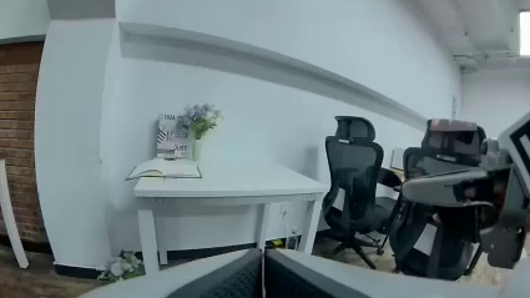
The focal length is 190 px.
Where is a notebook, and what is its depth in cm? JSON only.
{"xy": [165, 171], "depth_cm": 72.5}
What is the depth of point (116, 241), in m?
0.978
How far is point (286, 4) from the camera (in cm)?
105.2
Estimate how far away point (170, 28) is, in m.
0.828
